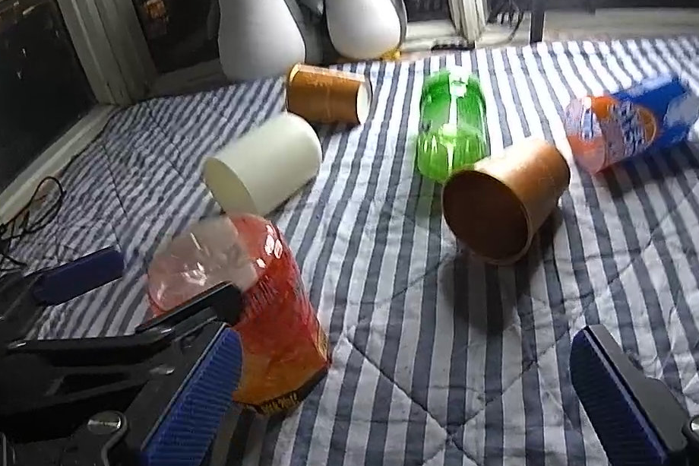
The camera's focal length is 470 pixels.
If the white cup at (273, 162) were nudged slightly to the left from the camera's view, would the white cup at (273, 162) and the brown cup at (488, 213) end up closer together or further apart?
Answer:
further apart
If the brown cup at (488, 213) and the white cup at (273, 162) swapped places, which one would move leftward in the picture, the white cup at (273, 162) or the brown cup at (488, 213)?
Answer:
the brown cup
